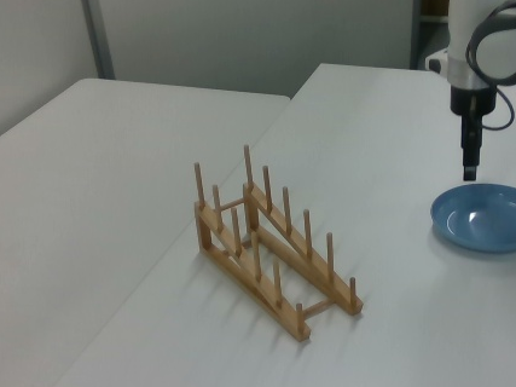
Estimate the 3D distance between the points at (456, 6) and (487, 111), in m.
0.189
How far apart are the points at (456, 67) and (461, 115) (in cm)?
8.8
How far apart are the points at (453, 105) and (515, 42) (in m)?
0.229
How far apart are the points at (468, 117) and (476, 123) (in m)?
0.018
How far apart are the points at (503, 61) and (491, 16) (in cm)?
12.2
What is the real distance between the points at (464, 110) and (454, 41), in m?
0.118
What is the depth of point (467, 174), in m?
1.284
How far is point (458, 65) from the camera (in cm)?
118.1
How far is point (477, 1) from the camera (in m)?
1.105
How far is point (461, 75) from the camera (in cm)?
118.8
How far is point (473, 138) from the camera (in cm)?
122.3
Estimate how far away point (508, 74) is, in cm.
104.9
